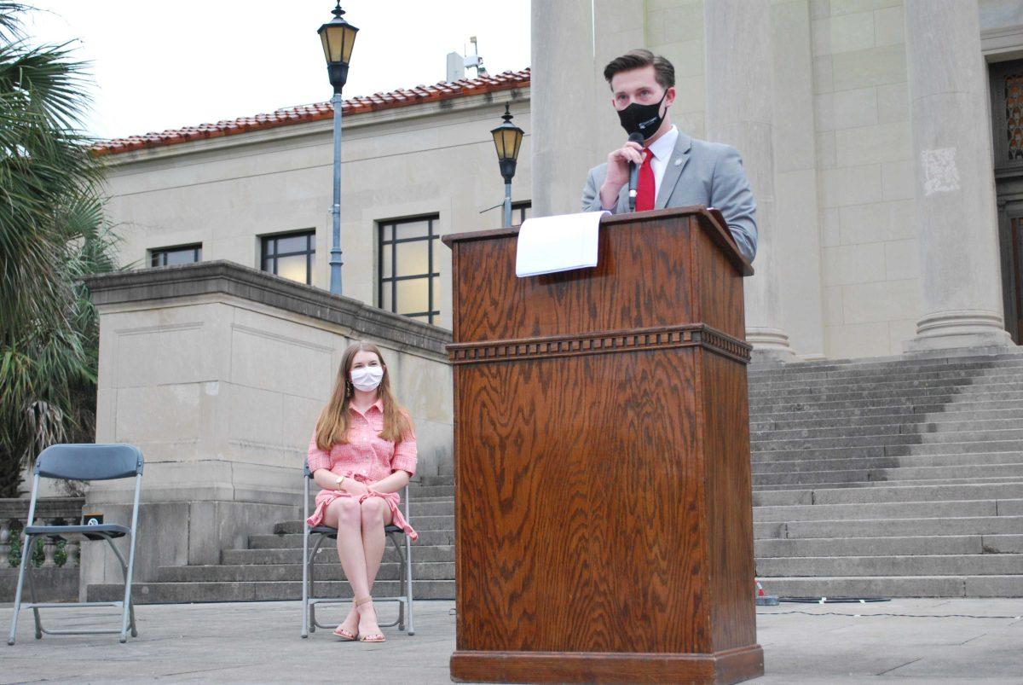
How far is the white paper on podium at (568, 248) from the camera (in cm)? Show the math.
Edge pixels: (516, 276), (609, 212)
True size ~ 36.0 cm
Size in pixels = sqrt((609 - 516)**2 + (276 - 212)**2) = 113 px
Focal length ~ 1280 px
Depth = focal length * true size / size in pixels = 1280 * 36.0 / 113 = 407.8 cm
